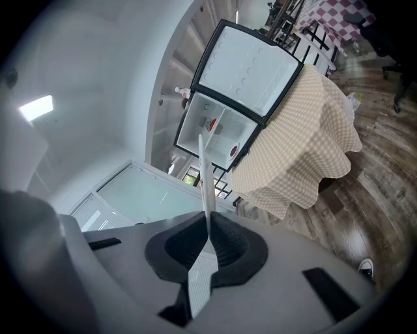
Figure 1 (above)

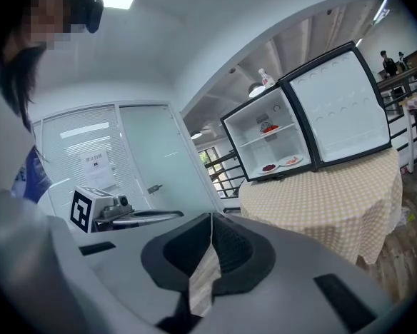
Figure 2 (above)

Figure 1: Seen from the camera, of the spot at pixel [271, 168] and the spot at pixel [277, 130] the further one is the spot at pixel [277, 130].
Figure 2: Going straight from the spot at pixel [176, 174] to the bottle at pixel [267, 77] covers 160 cm.
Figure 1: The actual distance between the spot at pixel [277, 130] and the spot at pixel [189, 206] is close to 166 cm.
